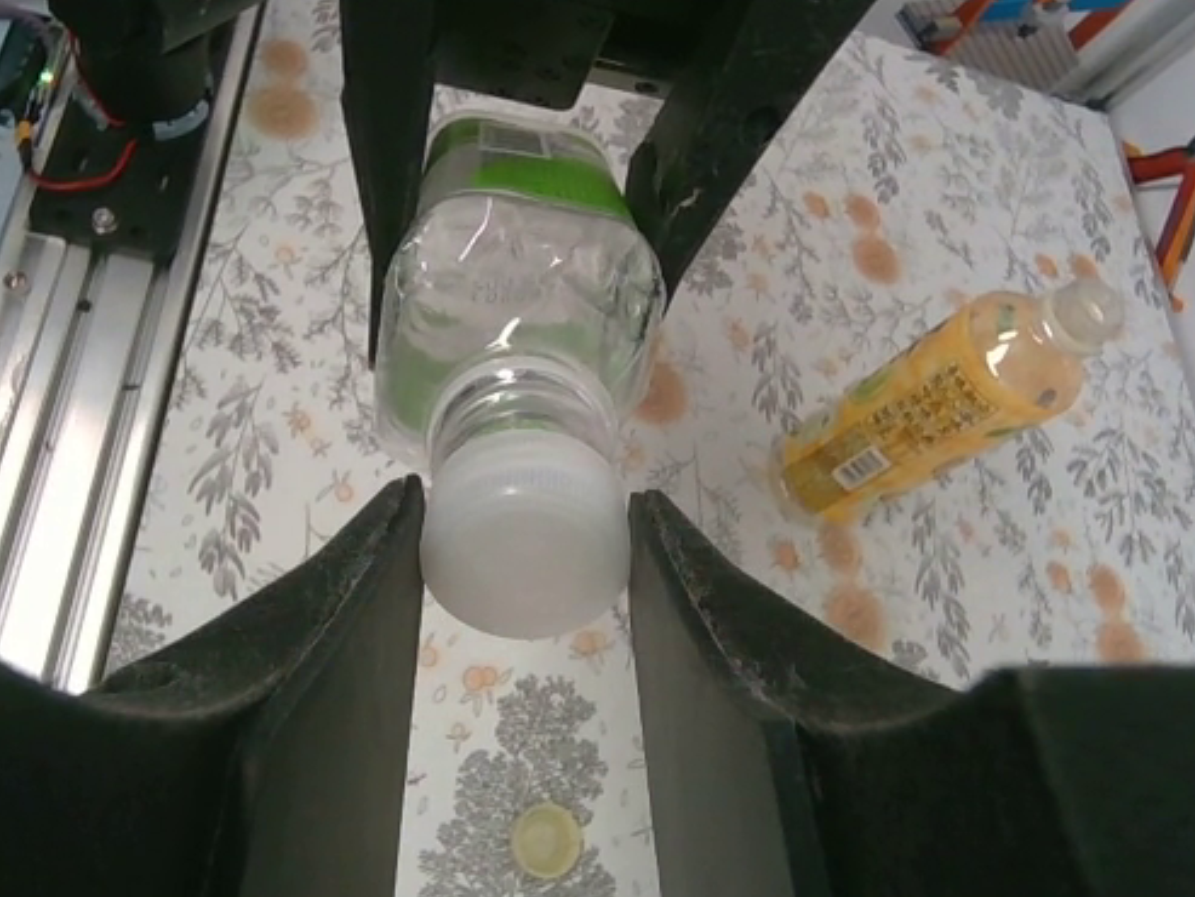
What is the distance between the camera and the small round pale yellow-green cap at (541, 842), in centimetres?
Its depth is about 42.8 cm.
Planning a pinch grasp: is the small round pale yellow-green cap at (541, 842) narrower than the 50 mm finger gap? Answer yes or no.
yes
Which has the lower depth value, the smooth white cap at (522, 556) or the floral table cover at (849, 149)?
Going with the smooth white cap.
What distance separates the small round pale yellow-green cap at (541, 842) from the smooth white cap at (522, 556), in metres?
The distance is about 0.341 m.
